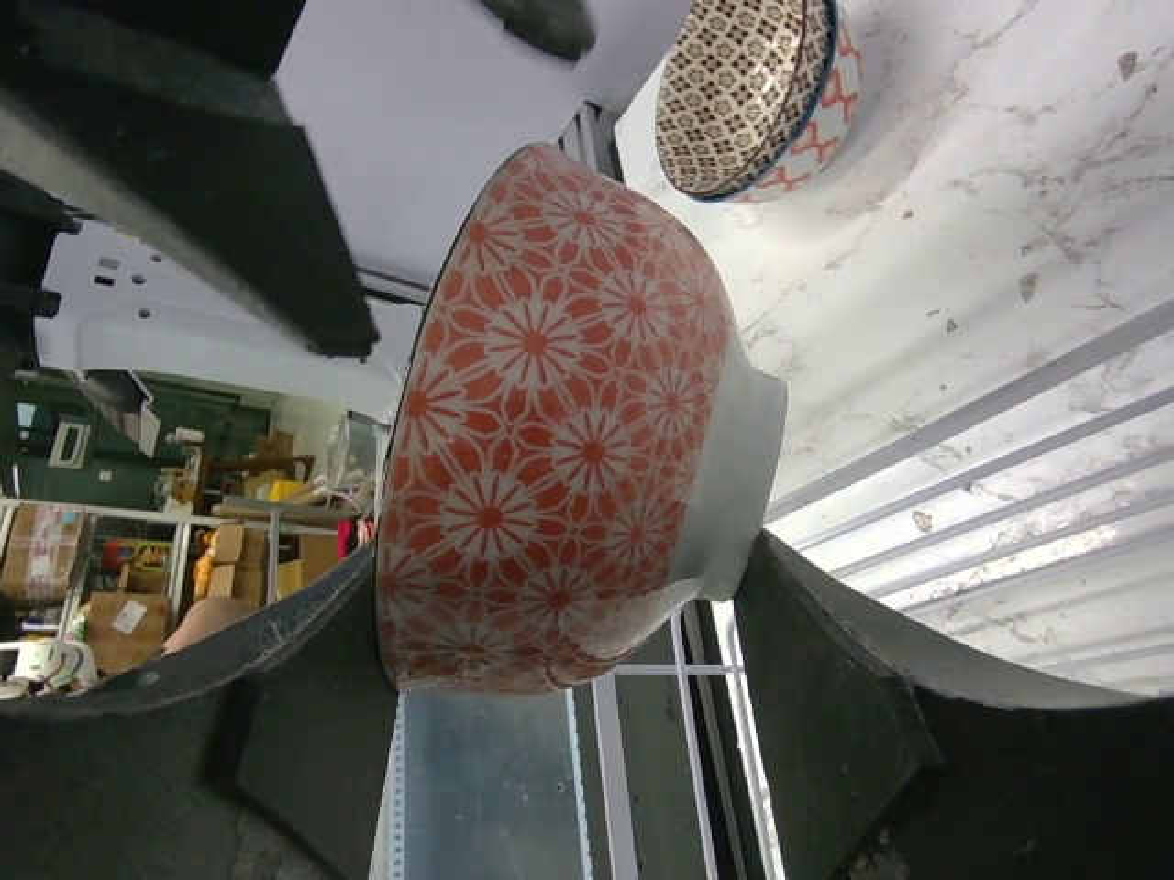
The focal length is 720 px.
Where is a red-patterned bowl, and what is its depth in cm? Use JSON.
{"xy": [589, 435], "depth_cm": 10.5}
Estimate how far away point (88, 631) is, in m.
3.05
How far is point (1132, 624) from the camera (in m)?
0.24
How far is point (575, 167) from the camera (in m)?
0.13
